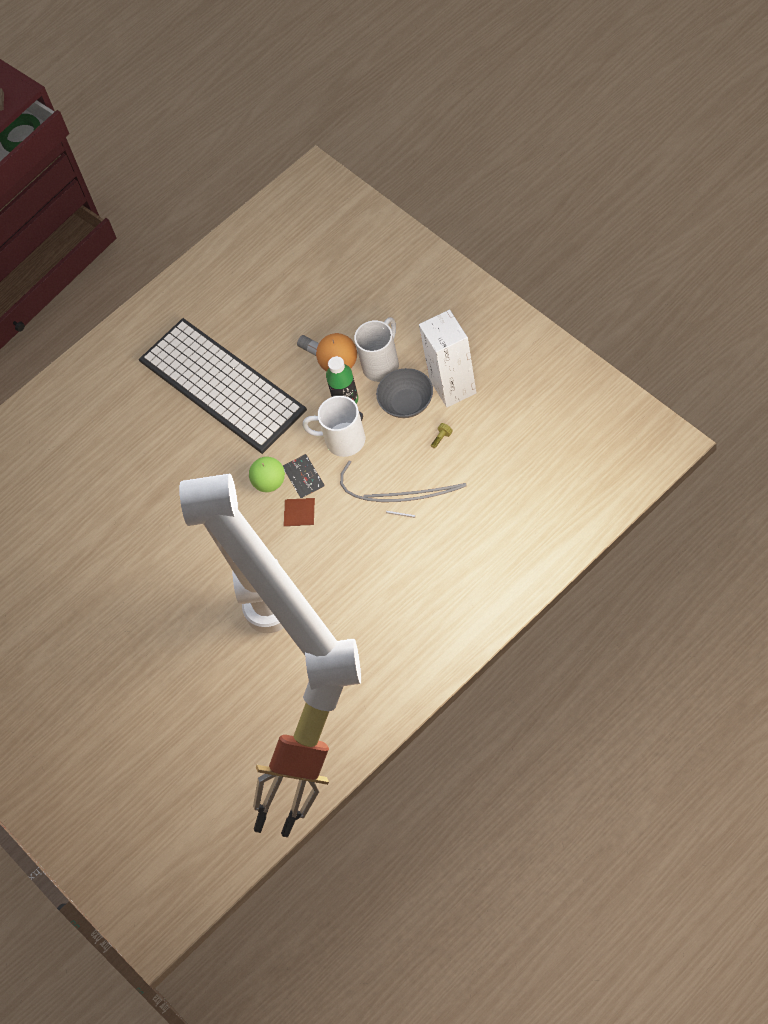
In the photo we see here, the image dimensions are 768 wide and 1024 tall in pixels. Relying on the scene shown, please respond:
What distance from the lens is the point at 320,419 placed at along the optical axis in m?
3.485

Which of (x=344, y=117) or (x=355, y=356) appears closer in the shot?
(x=355, y=356)

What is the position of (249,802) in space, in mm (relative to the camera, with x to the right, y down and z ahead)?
(-239, 516, 3210)

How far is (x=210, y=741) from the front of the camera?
3.277m

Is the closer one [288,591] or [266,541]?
[288,591]

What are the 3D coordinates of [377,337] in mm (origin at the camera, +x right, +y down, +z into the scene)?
(-13, -348, 3600)

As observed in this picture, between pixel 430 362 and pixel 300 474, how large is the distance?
0.334 meters

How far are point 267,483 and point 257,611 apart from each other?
0.273m

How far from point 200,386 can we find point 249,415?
0.129m

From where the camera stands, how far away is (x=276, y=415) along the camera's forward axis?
358.2cm

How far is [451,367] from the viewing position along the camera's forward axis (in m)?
3.453

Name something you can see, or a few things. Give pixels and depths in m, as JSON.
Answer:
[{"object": "bottle", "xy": [341, 379], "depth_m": 3.503}, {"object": "mug", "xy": [339, 426], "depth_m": 3.566}]

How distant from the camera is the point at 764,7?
5.023 meters

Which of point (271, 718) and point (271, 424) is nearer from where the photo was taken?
point (271, 718)

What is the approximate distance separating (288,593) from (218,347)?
3.148 ft

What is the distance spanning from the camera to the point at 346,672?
9.413 feet

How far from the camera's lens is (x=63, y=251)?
4900mm

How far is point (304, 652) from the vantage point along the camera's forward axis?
288.6 centimetres
